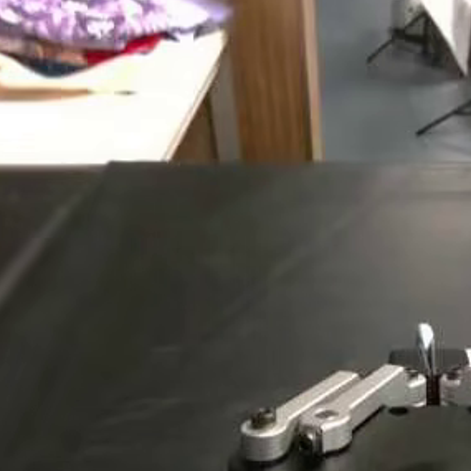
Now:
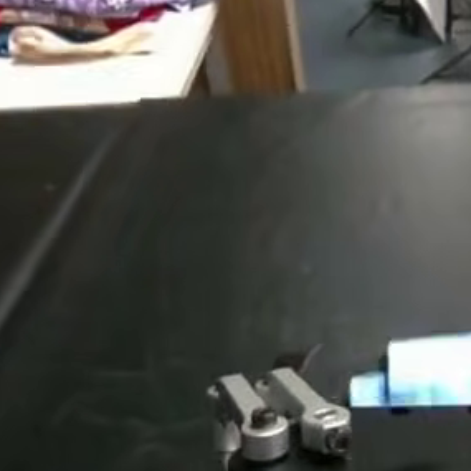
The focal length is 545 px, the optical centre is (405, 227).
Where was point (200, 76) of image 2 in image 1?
[201, 113]
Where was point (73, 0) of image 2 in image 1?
[45, 25]
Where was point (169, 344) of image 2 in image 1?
out of view
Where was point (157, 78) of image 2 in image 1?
[143, 126]
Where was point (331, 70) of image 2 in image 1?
[348, 98]
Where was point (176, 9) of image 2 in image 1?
[175, 38]
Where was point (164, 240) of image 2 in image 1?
[92, 425]
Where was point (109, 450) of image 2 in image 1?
out of view
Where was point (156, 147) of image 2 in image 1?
[114, 242]
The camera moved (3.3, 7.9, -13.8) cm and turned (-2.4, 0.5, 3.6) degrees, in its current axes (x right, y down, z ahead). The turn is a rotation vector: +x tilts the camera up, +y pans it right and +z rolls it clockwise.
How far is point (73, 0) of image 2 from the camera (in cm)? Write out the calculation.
Match in image 1: (45, 25)
Lens distortion: too large to triangulate
Depth by eye ≈ 66.3 cm
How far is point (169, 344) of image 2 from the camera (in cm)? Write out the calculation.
Match in image 1: out of view, so can't triangulate
Depth by eye ≈ 30.7 cm
